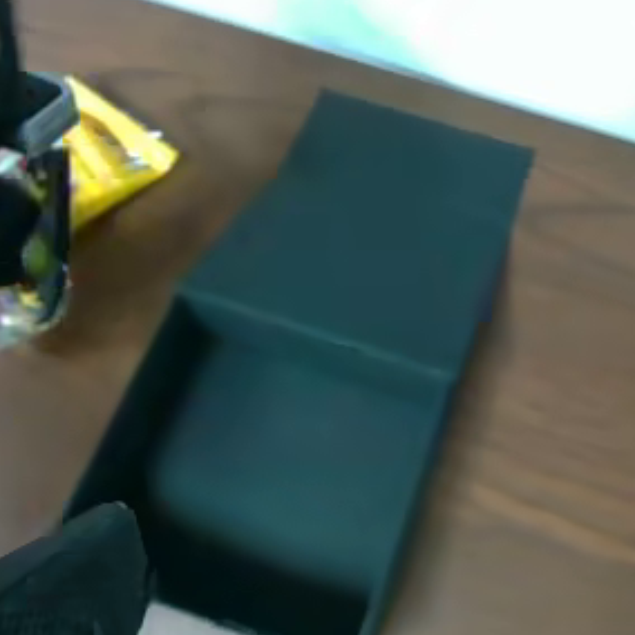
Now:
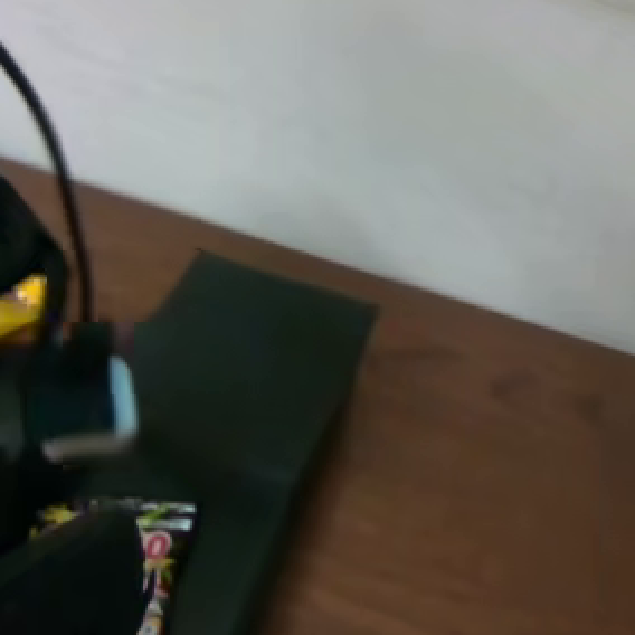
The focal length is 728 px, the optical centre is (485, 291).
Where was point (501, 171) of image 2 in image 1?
out of view
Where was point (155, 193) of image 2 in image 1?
[265, 16]
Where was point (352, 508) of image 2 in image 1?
[513, 394]
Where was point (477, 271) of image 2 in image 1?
out of view
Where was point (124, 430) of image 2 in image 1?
moved
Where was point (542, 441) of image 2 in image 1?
out of view
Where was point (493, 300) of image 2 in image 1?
out of view
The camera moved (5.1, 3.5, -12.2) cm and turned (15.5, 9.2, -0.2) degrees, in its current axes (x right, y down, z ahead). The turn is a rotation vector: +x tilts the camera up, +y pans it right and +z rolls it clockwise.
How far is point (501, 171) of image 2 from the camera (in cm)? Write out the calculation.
Match in image 1: out of view, so can't triangulate
Depth ≈ 69.1 cm
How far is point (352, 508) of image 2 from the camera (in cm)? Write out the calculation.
Match in image 1: (513, 394)
Lens distortion: small
Without the rotation = (513, 394) rotated by (-15.5, -9.2, 0.2) degrees = (392, 610)
Shift in y = 610 − 508 = 102 px
Pixels from centre = 610 − 291 = 319 px
Depth = (focal length × move down − pixels from centre × move ahead) / shift = (728 × 3.5 − 319 × (-12.2)) / 102 = (2548 − (-3891.8)) / 102 = 6439.8 / 102 = 63.1 cm
